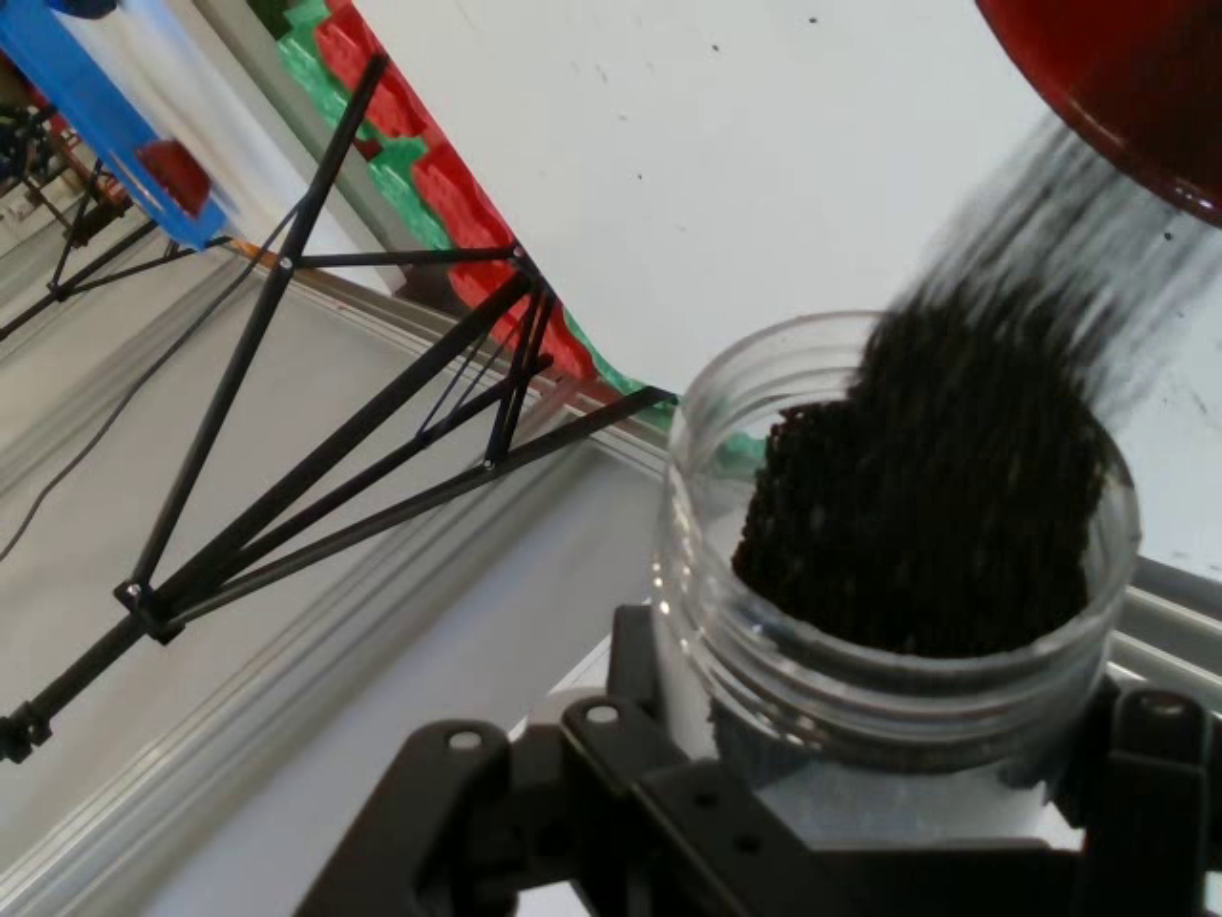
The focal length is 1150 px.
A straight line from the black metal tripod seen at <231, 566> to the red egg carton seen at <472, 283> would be 0.456 meters long.
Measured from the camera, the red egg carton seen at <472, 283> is 1.275 meters away.
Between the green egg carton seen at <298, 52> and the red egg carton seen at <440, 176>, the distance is 0.211 meters.
